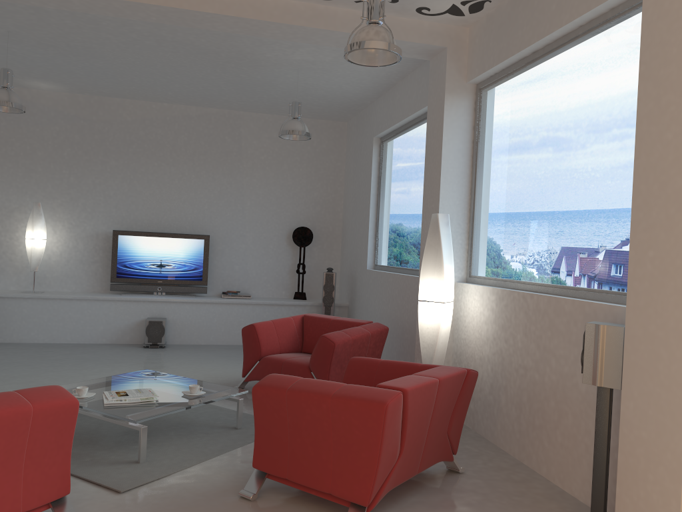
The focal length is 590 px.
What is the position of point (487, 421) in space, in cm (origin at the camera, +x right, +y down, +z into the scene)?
(116, 131, 469)

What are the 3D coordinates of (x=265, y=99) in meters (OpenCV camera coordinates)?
(-1.06, -2.19, 8.30)

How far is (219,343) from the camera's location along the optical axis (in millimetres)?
8490

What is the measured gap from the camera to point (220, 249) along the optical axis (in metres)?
9.06

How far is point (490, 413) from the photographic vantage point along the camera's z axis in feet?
15.2

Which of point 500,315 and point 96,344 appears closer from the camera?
point 500,315

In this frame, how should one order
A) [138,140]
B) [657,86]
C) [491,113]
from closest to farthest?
[657,86], [491,113], [138,140]

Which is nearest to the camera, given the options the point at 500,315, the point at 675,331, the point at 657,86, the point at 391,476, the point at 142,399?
the point at 675,331

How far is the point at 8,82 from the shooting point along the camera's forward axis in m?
5.98

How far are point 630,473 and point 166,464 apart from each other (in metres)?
2.70

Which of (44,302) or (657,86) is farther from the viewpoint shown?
(44,302)

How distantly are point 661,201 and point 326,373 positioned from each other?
3.18 m

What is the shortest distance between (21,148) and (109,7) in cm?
448

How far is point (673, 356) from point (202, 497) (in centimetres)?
255

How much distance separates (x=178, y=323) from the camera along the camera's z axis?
8339 millimetres

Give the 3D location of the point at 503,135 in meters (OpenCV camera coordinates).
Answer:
(1.35, -1.00, 4.91)

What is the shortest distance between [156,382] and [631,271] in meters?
3.60

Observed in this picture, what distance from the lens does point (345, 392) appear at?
10.1 feet

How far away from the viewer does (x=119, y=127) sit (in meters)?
8.66

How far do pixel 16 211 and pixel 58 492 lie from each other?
6.55 m

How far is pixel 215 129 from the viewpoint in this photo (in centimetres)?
900

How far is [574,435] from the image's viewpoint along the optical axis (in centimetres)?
364

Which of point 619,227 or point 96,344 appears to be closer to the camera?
point 619,227
